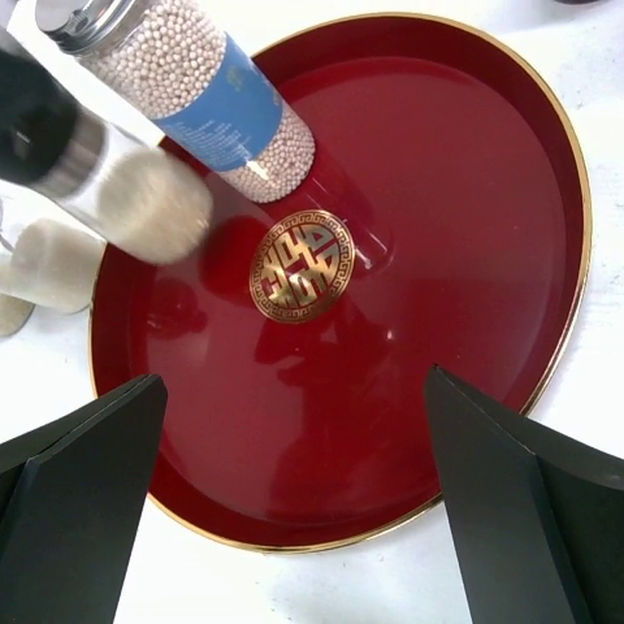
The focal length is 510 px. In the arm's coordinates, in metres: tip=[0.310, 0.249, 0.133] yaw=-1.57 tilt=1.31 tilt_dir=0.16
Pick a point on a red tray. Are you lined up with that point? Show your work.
Red tray: at (464, 182)
Where the gripper would land if lowered straight down: (417, 434)
Offset right in the image ≈ 0.038 m
Offset up in the image ≈ 0.122 m
Image right, in the arm's axes = (cos(yaw), sin(yaw)) = (cos(-1.57), sin(-1.57)) = (0.001, -1.000)
Image up, in the arm's axes = (-sin(yaw), cos(yaw)) = (1.000, 0.001)
Move = offset right × image right + offset up × image up = 0.038 × (0.001, -1.000) + 0.122 × (1.000, 0.001) = (0.122, -0.038) m
New position = tip + move = (0.310, 0.249) + (0.122, -0.038) = (0.432, 0.211) m
Distance to move = √(0.122² + (-0.038)²) = 0.128 m
Lined up (within 0.02 m)? 0.128 ≥ 0.02, so no
